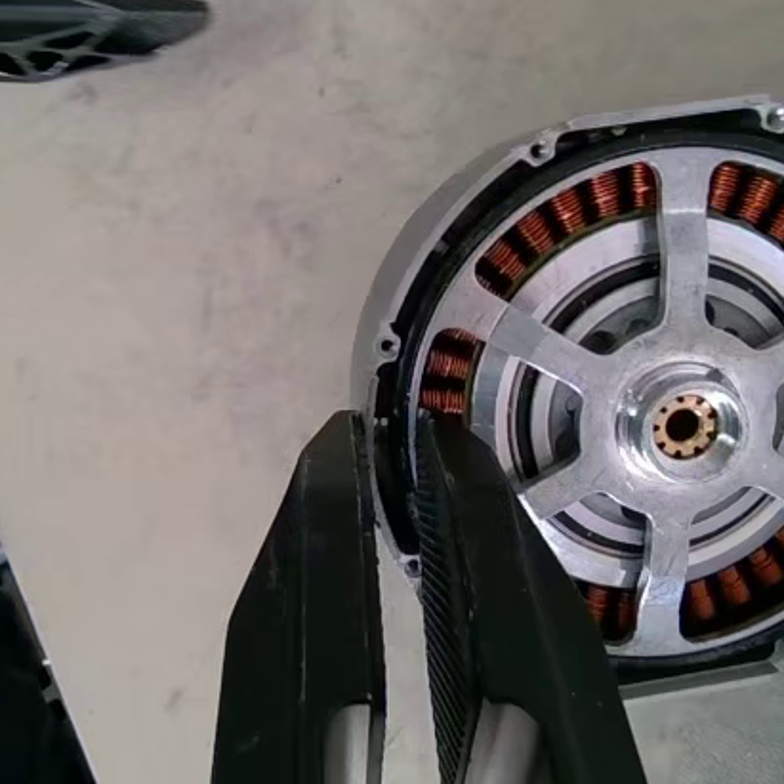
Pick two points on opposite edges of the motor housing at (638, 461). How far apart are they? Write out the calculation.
True size ≈ 7.1 cm
Opposite edges: (638, 113), (638, 662)
Size in pixels = 662 - 113 = 549 px
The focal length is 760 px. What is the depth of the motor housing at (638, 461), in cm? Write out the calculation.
Distance from the camera = focal length * true size / size in pixels = 760 * 7.1 / 549 = 9.8 cm
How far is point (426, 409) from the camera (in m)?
0.099
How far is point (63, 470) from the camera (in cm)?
20.3
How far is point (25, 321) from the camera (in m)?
0.210
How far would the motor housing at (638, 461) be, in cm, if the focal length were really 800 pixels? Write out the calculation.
Distance from the camera = focal length * true size / size in pixels = 800 * 7.1 / 549 = 10.3 cm
